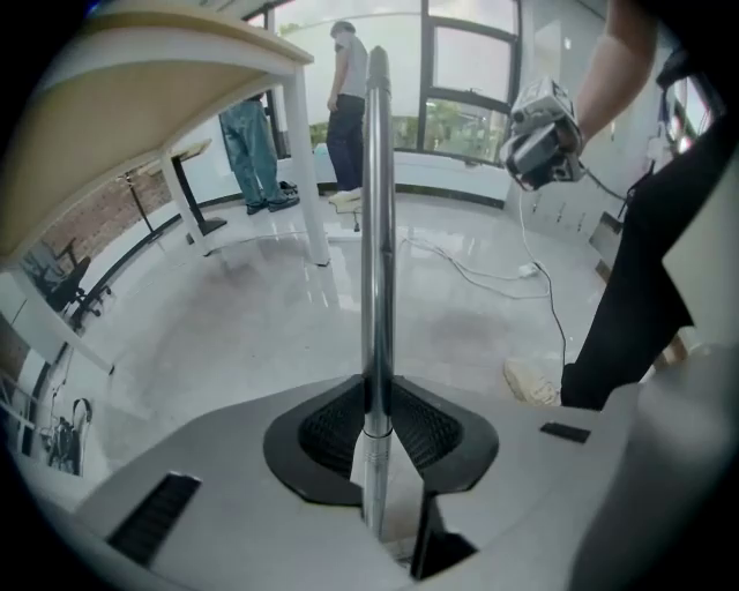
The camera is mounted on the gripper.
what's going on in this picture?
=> it's a fisheye view of a bright room with a shiny white floor, a metal rod standing up in the middle, a table on the left, and a few people standing around, one holding a device.
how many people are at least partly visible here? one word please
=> three
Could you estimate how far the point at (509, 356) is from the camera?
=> 268 mm
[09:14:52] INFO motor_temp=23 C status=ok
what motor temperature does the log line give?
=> 23 c
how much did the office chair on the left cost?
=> can't tell from the photo
